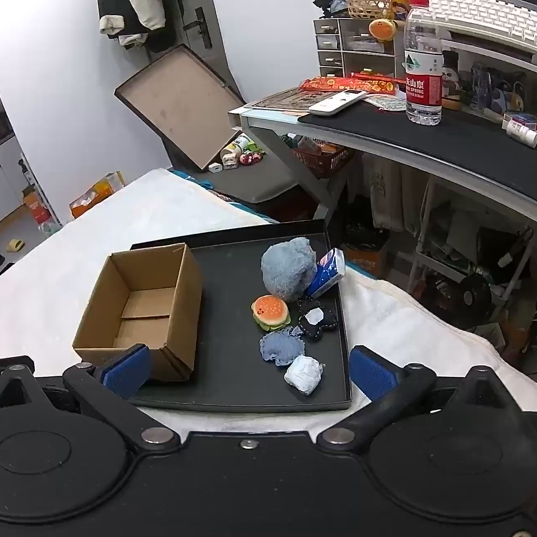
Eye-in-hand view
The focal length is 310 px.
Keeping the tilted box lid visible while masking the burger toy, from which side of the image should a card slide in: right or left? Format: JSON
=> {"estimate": "right"}
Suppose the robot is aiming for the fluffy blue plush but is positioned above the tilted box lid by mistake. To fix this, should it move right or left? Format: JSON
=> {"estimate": "right"}
